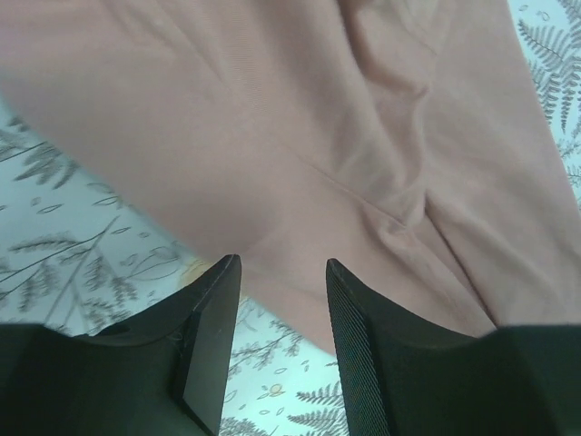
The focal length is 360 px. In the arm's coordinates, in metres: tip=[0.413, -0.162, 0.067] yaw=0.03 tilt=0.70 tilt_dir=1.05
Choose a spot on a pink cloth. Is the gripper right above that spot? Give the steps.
Pink cloth: pixel (369, 133)
Going straight down, the gripper lands at: (243, 229)
Offset right in the picture ~ 0.077 m
Offset up in the picture ~ 0.050 m
Picture right, in the arm's axes = (cos(yaw), sin(yaw)) = (cos(0.03), sin(0.03)) = (1.000, 0.030)
Picture up, in the arm's axes = (-sin(yaw), cos(yaw)) = (-0.030, 1.000)
Move = offset right * picture right + offset up * picture up = 0.077 * (1.000, 0.030) + 0.050 * (-0.030, 1.000) = (0.075, 0.052) m
Goal = tip + move = (0.413, -0.162) + (0.075, 0.052) = (0.488, -0.110) m
Length of the move = sqrt(0.075**2 + 0.052**2) = 0.091 m
Lined up (within 0.02 m)? 0.091 >= 0.02, so no
